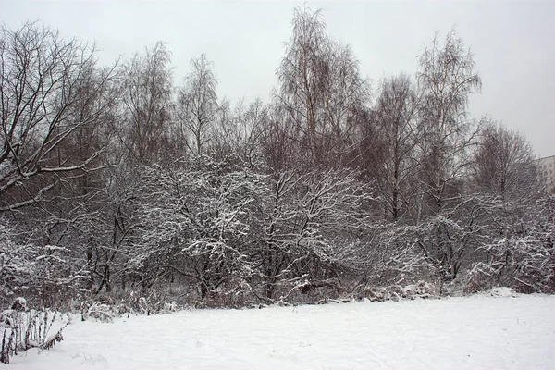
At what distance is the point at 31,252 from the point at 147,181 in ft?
11.9

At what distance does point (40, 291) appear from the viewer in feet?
27.8

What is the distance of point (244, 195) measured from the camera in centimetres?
1085

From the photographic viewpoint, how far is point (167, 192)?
1048 cm

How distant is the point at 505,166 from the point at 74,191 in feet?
67.0

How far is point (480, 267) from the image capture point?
11562mm

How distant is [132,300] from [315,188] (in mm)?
6037

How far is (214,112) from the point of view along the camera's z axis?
19.1m

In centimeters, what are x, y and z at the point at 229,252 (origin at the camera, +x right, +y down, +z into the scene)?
(-140, 199, 1011)

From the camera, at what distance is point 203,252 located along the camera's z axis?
377 inches

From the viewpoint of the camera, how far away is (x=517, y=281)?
38.0 ft

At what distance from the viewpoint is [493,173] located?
60.6 ft

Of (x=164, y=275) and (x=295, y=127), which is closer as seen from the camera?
(x=164, y=275)

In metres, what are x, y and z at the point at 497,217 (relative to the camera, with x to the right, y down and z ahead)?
(8.51, 1.27, 13.36)

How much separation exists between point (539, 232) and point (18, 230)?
17129 mm

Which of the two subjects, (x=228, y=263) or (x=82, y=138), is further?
(x=82, y=138)

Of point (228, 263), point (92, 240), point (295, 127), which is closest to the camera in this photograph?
point (228, 263)

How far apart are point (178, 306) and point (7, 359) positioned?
5.61 metres

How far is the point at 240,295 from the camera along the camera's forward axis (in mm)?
9609

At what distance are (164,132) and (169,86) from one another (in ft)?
8.15

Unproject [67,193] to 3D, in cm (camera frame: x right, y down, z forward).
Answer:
(-780, 33, 1278)

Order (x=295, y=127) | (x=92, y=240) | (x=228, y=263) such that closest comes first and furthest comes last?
(x=228, y=263), (x=92, y=240), (x=295, y=127)

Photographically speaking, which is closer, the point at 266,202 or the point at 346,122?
the point at 266,202
